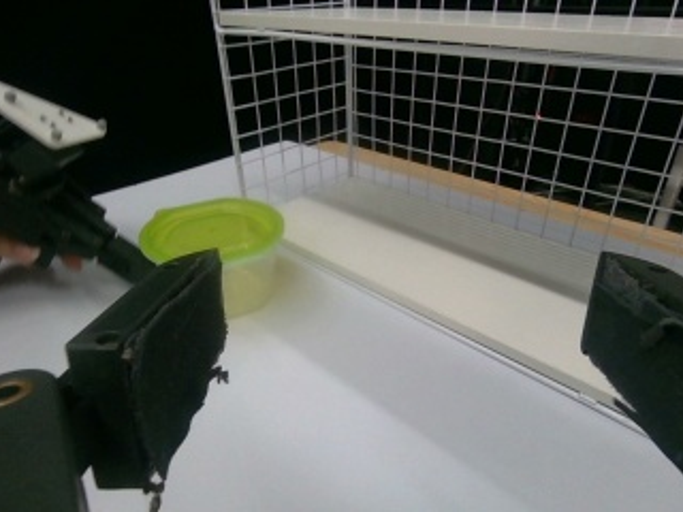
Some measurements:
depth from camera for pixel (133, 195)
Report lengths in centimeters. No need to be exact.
57 cm
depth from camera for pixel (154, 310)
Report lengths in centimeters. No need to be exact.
7 cm
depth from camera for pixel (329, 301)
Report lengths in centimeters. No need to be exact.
37 cm
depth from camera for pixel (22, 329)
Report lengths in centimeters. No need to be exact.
35 cm
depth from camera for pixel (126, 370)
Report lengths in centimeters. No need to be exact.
6 cm
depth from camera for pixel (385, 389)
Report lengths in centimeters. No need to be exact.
29 cm
